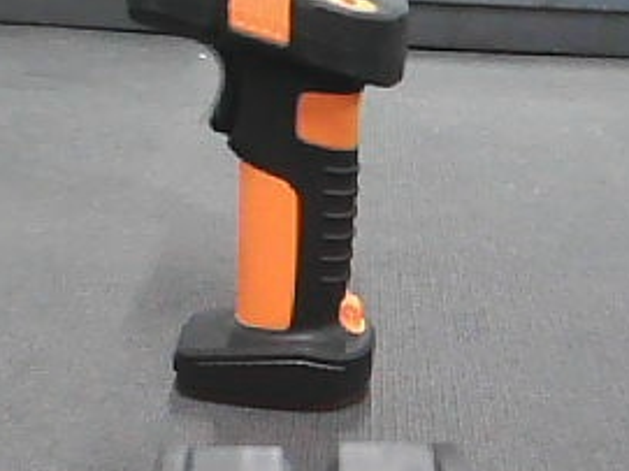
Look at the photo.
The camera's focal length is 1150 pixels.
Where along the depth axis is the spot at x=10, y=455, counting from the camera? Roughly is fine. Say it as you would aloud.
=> four hundred nine millimetres
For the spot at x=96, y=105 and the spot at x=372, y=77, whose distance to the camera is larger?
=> the spot at x=96, y=105
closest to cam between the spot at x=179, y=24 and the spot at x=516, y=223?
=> the spot at x=179, y=24
